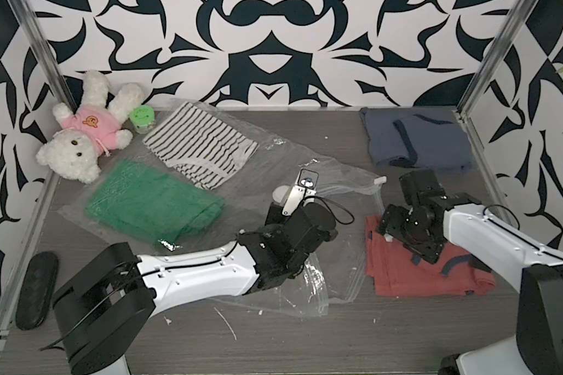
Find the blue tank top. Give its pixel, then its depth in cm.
(403, 136), 114.7 cm
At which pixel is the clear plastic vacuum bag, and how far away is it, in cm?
(202, 178), 105.2 cm
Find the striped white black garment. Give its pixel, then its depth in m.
(210, 151), 1.116 m
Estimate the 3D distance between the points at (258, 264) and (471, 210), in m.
0.332
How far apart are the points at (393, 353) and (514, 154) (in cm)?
57.8
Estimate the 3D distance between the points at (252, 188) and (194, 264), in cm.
50.9
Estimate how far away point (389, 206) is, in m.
0.874
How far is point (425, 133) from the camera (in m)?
1.145
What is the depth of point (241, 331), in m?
0.842
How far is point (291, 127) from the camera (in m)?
1.166
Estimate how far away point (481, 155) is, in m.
1.184
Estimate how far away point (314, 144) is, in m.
1.132
